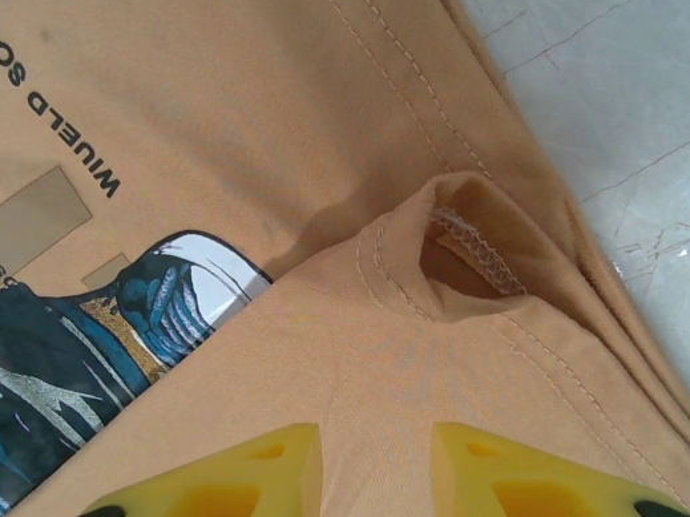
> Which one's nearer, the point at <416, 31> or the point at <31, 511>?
point at <416, 31>
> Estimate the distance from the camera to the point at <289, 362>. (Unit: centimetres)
15.3
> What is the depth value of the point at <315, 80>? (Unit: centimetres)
11.7
